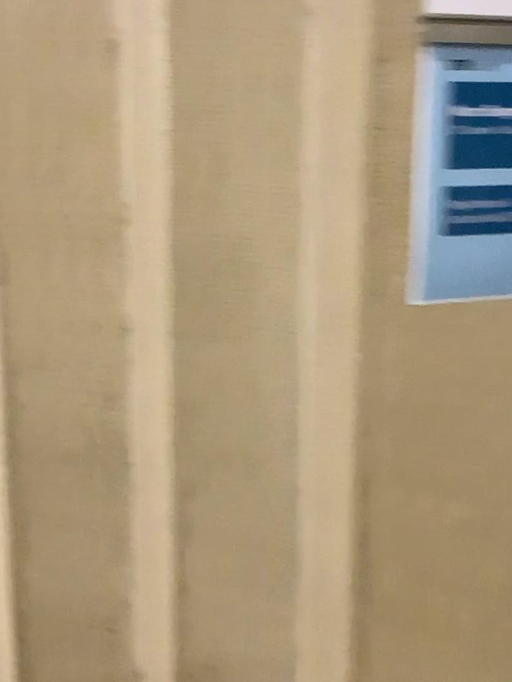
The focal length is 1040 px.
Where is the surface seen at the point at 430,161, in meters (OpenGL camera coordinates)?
(0.19, 0.20, -1.15)

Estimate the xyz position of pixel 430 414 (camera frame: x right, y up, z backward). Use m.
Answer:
(0.21, -0.09, -1.22)

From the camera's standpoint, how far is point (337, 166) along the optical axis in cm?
120

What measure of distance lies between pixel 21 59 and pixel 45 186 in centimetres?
16

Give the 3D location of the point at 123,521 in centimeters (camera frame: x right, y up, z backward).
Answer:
(-19, -26, -149)

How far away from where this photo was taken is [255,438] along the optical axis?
1.32m

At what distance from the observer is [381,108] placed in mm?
1121

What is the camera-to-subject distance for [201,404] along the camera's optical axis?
130cm

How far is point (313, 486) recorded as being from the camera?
1328mm

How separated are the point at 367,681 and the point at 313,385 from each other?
1.21 feet

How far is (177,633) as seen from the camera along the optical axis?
1.37 metres

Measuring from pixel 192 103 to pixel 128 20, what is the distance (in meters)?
0.15

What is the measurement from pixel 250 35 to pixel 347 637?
0.73 metres

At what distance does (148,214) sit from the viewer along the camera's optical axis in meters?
1.32

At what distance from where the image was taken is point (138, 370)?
4.63 feet

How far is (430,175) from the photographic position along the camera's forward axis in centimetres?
115
